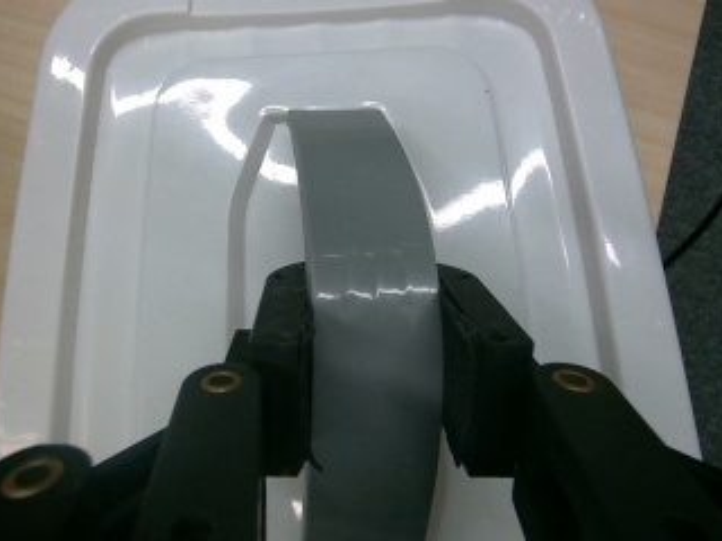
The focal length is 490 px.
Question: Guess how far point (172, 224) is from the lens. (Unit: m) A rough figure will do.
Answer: 0.16 metres

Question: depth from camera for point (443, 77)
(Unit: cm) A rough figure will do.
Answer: 18 centimetres

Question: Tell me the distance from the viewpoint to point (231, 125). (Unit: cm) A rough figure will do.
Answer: 17 centimetres

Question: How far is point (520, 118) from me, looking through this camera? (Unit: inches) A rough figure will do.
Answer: 7 inches

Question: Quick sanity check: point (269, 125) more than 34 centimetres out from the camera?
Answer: nope

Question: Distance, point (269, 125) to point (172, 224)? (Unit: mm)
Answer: 49 millimetres

